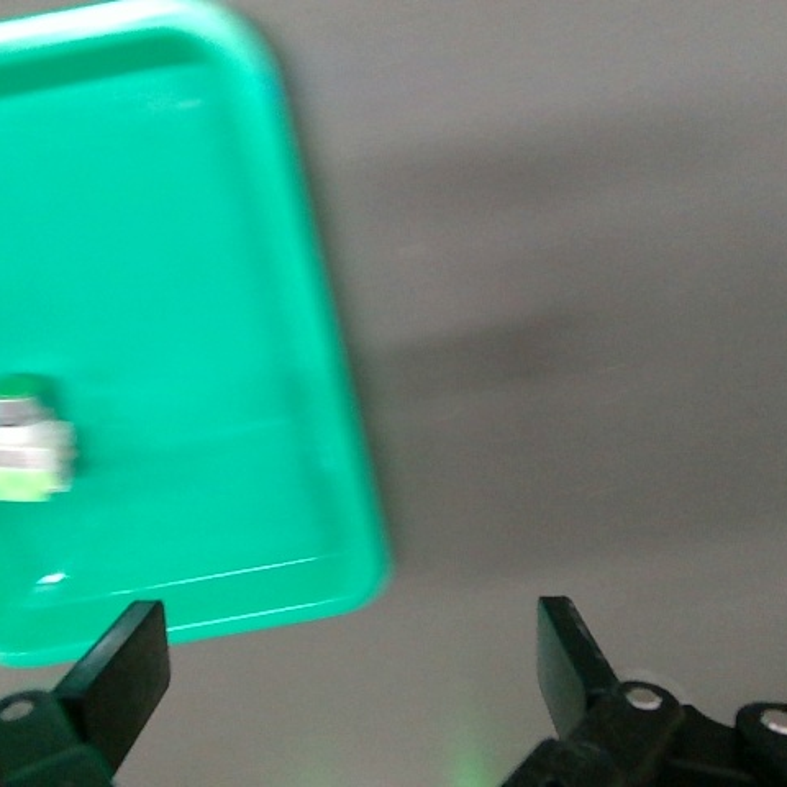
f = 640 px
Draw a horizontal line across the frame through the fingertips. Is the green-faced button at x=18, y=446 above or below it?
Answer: above
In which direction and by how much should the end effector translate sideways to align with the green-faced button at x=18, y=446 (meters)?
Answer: left by 0.182
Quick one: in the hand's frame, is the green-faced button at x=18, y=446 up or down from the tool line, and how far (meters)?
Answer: up by 0.025
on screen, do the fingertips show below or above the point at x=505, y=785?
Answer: above
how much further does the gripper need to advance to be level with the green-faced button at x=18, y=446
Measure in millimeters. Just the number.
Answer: 161
